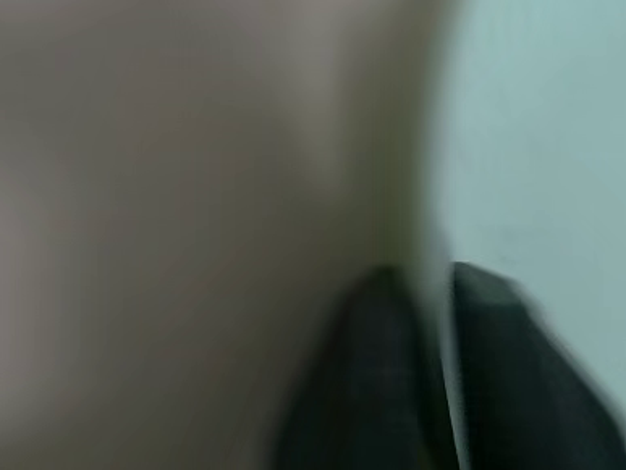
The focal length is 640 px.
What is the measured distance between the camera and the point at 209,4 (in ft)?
0.336

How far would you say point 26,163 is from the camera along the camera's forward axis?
0.087m

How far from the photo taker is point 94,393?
8.4 cm

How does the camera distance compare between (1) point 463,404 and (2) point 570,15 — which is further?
(2) point 570,15

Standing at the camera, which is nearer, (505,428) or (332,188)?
(505,428)

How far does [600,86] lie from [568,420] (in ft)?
0.276

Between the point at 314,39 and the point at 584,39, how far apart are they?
0.186 ft

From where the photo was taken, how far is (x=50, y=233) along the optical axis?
86 mm

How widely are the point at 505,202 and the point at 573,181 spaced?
0.020 meters

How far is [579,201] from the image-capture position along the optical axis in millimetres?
118

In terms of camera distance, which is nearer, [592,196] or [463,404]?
[463,404]

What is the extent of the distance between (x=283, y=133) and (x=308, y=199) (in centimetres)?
1.2

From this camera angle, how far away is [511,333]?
0.074m

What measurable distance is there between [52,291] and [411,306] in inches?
1.82

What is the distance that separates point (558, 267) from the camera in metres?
0.113

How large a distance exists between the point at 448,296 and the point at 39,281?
0.053 m

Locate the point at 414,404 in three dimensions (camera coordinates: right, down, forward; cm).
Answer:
(1.1, 1.8, 6.7)

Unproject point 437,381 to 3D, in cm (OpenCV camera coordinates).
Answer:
(1.6, 1.9, 8.1)

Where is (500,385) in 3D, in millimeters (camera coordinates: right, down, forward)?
(21, 17, 69)

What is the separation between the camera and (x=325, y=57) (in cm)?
10.6

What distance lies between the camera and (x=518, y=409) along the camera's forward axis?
2.61 inches
